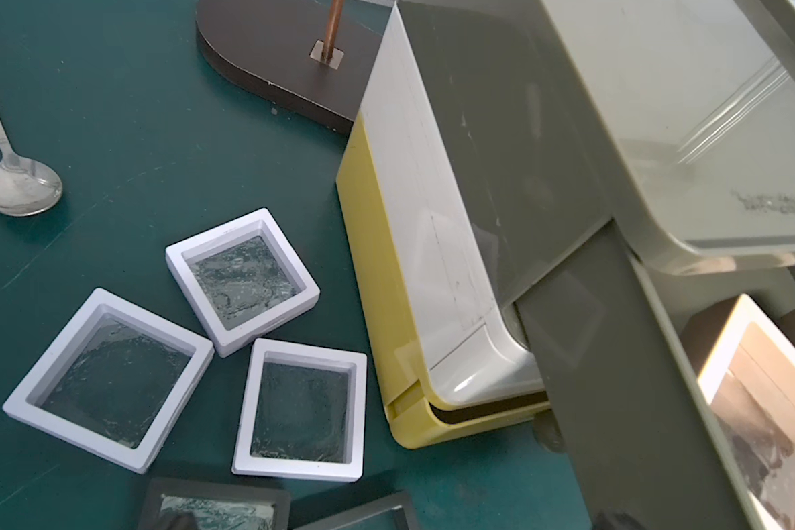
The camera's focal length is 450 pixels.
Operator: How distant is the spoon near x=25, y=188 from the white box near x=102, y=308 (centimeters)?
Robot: ~8.4 centimeters.
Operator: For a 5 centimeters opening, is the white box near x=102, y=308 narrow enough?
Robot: No.
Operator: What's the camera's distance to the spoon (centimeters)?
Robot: ~25.7 centimeters.
